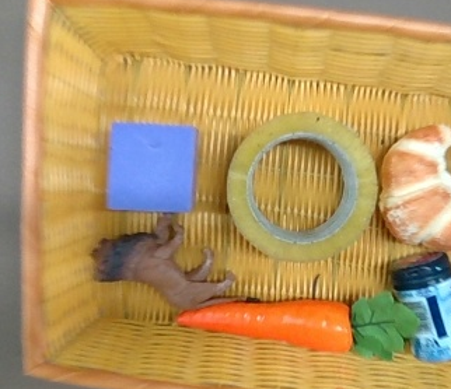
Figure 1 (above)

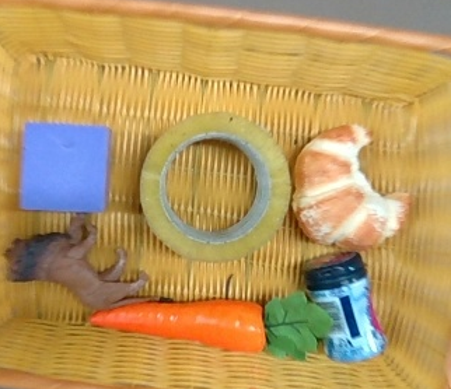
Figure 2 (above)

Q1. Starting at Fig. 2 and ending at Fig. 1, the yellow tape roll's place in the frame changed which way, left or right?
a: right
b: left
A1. a

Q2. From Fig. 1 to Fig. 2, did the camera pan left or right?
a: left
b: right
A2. b

